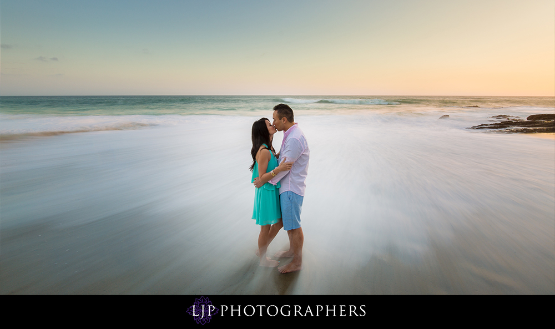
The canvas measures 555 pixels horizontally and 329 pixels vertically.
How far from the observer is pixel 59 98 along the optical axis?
4419 centimetres

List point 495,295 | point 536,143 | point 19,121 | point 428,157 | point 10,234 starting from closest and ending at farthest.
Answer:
point 495,295 < point 10,234 < point 428,157 < point 536,143 < point 19,121

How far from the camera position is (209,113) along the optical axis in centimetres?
2172

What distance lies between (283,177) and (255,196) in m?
0.32

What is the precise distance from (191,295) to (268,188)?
1.11m

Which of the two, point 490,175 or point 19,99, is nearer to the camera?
point 490,175

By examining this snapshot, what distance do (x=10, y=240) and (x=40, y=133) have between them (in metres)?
9.42

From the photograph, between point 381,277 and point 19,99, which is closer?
point 381,277

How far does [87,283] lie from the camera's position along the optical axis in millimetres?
2160

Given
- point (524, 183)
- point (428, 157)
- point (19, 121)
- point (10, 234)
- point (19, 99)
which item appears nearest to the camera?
point (10, 234)

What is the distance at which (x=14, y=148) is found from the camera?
6.97 metres

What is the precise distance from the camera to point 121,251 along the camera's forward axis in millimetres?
2609

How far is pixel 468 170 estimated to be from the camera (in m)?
5.44

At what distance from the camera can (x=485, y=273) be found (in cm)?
230

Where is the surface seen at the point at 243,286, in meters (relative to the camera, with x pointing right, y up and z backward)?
(-0.29, -1.07, -2.17)

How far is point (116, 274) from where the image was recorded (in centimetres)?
228

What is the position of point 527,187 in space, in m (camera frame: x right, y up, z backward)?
(4.42, -0.41, -4.38)

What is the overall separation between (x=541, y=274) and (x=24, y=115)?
2408 centimetres

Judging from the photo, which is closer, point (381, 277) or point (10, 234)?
point (381, 277)

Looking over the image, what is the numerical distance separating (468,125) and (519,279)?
14.0m

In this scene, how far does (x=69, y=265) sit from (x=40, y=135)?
9896mm

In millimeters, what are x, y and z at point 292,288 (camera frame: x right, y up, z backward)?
(128, -1080, -2152)

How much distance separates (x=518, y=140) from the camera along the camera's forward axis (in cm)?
843
